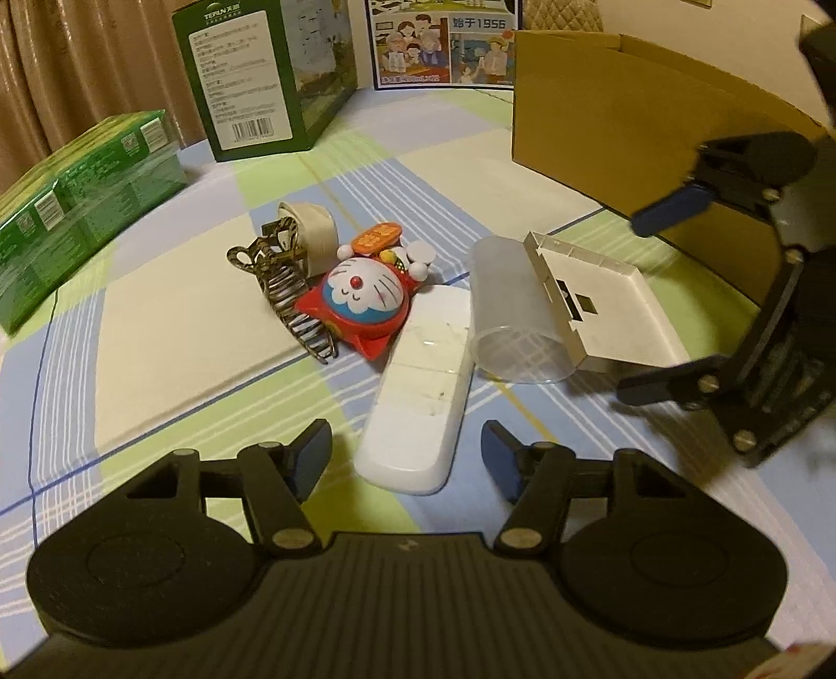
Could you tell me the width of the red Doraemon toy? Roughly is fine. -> 4 cm
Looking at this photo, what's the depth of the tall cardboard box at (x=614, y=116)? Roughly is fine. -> 22 cm
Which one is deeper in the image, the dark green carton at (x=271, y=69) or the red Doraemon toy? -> The dark green carton
